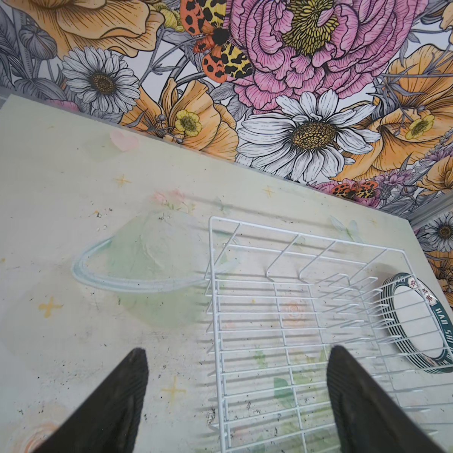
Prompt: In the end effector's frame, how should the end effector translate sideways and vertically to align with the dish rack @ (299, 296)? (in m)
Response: The gripper should go 0.124 m to the right and 0.267 m down.

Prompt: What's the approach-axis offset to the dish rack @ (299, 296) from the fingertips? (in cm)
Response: It's 32.2 cm.

